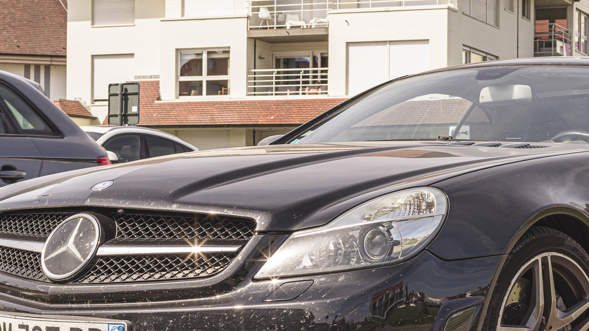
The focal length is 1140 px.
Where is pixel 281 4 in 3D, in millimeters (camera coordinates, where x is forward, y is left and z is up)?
(40315, 452, 5602)

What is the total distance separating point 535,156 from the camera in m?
3.92

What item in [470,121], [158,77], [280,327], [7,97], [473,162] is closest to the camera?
[280,327]

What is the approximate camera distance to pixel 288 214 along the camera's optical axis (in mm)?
3359

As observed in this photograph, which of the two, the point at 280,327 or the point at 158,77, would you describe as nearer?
the point at 280,327

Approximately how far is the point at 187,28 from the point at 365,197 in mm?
37746

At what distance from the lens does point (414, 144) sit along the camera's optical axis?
4449 millimetres

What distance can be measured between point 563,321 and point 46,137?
3.97m

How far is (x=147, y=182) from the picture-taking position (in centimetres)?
370

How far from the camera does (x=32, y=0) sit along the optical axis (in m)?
51.6

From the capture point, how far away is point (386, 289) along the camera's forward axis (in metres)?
3.19

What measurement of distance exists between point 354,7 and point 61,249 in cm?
3536

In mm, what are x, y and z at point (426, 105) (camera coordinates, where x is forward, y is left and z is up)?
(4963, -575, 261)

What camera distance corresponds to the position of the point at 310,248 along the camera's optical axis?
328cm

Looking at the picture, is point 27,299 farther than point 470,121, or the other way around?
point 470,121

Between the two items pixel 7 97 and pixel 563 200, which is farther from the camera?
pixel 7 97

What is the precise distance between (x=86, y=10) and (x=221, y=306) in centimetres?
4153

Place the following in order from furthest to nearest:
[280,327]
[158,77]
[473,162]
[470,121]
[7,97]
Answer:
[158,77] → [7,97] → [470,121] → [473,162] → [280,327]

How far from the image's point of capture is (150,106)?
4131 centimetres

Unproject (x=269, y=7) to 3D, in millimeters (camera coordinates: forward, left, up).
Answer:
(40505, 848, 5524)

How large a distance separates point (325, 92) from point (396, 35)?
3393mm

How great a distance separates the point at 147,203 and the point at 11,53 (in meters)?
47.0

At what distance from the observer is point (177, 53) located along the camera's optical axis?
40.8m
